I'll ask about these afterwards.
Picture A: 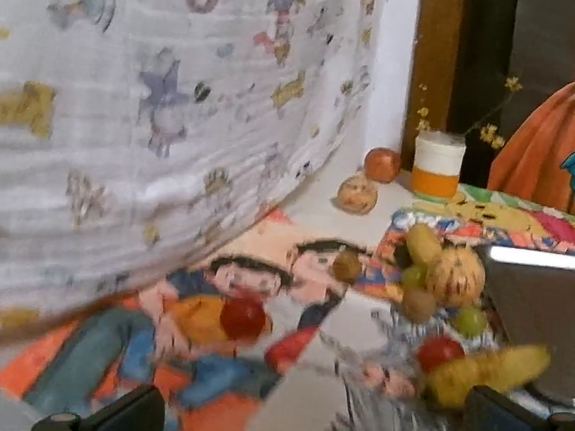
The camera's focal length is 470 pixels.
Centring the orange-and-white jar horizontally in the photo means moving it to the left.
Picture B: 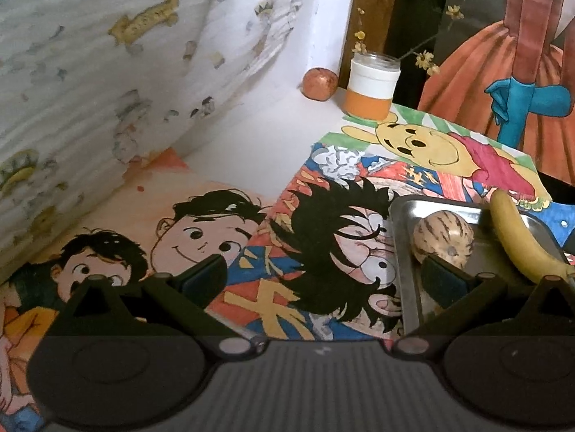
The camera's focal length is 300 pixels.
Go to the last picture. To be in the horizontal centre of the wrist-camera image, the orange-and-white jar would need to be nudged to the left.
